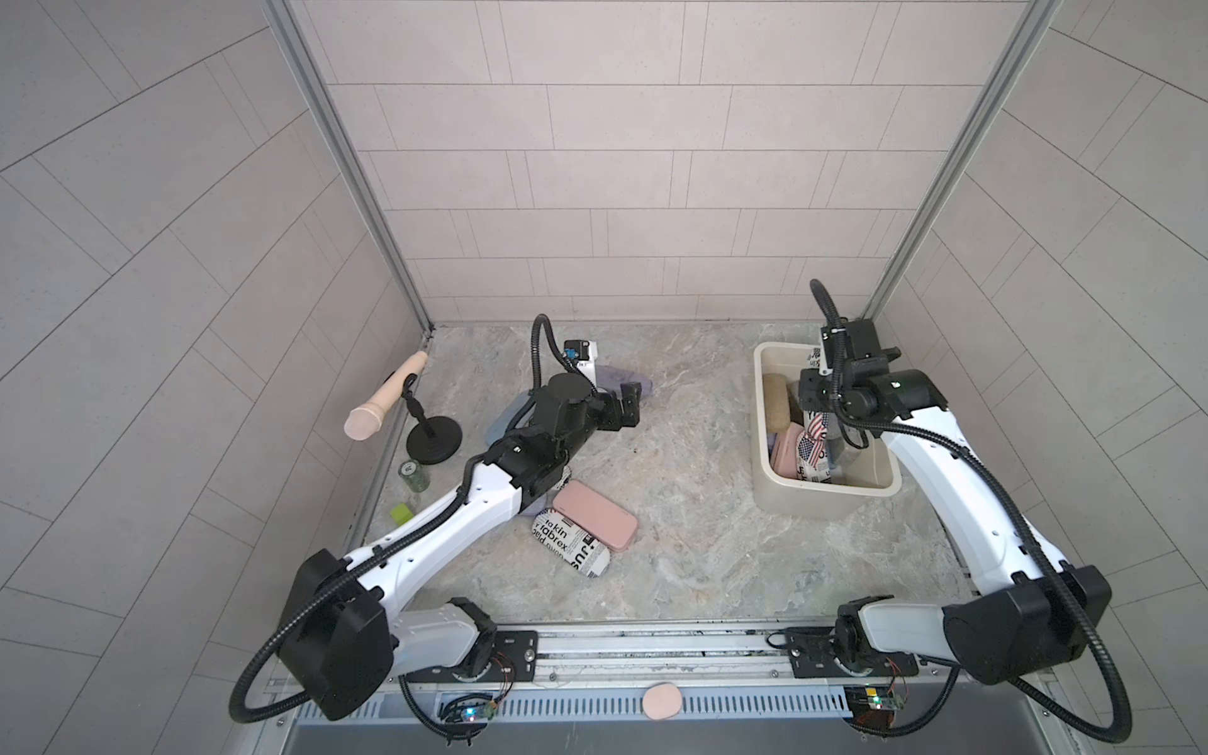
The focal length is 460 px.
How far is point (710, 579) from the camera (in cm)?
82.2
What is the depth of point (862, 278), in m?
1.159
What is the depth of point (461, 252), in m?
1.094
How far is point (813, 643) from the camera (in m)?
0.741
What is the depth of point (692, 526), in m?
0.885
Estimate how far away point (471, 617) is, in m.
0.640
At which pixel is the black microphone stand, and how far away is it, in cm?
(430, 442), 96.5 cm
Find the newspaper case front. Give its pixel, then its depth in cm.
(589, 557), 81.3 cm
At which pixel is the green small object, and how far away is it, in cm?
(416, 477), 87.5 cm
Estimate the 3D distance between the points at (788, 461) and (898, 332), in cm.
51.4
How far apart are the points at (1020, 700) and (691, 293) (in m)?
0.954
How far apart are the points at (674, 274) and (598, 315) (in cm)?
23.8
